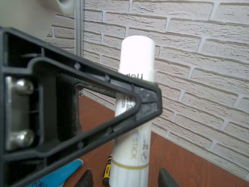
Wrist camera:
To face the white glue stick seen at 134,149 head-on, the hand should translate 1 centimetre to the right and 3 centimetres up.
